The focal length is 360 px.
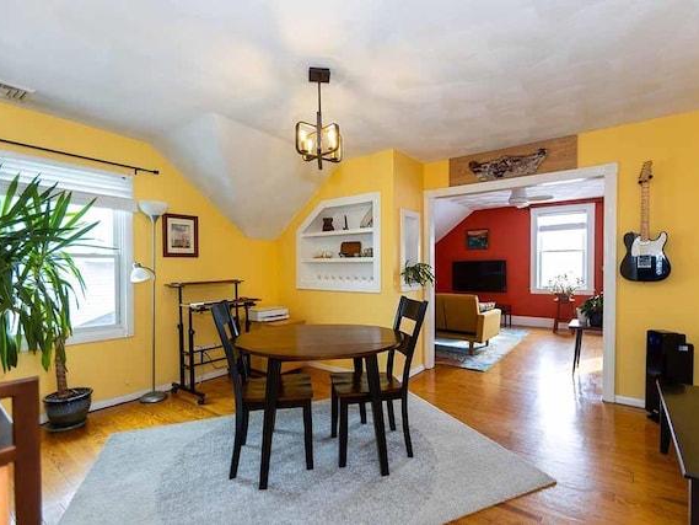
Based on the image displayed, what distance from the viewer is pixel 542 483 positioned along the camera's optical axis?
2.02 meters

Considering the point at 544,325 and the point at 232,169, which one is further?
the point at 544,325

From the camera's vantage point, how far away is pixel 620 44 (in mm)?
2034

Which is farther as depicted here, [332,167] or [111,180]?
[332,167]

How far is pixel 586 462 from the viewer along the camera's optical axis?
2.23 metres

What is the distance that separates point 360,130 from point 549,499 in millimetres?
3012

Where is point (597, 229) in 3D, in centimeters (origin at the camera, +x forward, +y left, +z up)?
(655, -455, 61)

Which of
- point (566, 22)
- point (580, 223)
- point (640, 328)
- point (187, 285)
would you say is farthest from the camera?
point (580, 223)

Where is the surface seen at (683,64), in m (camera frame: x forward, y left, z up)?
(2.22, -2.09, 1.24)

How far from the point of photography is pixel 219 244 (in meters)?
4.21

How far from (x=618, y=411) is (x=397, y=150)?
3131 mm

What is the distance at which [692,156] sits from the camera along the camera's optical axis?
2883mm

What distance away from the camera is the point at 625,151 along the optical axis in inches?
124

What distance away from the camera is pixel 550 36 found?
1.97 metres

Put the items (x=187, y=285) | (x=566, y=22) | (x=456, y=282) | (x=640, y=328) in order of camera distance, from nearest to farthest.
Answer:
(x=566, y=22) < (x=640, y=328) < (x=187, y=285) < (x=456, y=282)

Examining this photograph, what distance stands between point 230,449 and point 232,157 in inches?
96.7

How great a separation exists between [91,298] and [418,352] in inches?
130

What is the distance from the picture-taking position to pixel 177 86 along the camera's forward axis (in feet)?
8.46

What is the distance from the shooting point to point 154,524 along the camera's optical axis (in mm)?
1758

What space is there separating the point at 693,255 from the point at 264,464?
3.58 meters

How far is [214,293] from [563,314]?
6174 millimetres

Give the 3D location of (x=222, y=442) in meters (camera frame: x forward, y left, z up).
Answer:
(2.56, 0.87, -1.24)

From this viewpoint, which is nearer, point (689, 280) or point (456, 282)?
point (689, 280)
